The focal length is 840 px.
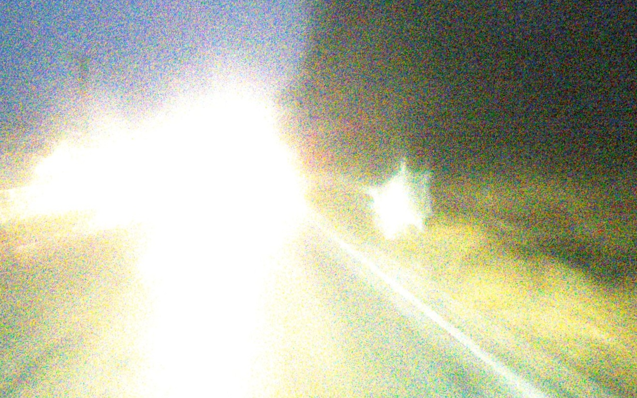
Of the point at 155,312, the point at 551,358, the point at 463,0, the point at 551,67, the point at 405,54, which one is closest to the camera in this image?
the point at 551,358

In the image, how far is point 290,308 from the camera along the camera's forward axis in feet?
30.2

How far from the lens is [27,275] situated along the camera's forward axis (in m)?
11.8

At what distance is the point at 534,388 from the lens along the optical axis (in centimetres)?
613

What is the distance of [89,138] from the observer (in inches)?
1643

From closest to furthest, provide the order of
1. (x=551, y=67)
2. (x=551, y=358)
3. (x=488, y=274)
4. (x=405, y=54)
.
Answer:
(x=551, y=358), (x=488, y=274), (x=551, y=67), (x=405, y=54)

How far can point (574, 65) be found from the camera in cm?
2036

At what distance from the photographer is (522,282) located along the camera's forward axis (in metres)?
8.85

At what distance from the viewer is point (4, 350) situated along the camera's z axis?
688cm

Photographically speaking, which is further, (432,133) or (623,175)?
(432,133)

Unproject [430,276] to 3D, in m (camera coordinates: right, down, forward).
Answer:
(1.38, 0.92, 10.54)

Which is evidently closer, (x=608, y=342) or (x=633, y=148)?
(x=608, y=342)

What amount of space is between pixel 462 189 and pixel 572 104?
8099 millimetres

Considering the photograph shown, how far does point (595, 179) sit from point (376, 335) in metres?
11.5

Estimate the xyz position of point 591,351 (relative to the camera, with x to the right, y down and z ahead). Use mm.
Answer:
(1982, 1059, 6313)

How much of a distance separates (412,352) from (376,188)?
974 cm

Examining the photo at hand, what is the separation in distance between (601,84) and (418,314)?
34.4 ft

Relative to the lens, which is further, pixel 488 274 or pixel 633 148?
pixel 633 148

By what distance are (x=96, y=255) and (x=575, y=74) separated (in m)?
12.0

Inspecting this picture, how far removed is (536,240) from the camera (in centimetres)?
1423

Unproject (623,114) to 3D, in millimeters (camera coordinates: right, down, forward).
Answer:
(6018, -1590, 16961)

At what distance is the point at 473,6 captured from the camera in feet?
85.3

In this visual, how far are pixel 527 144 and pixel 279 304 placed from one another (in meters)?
14.4
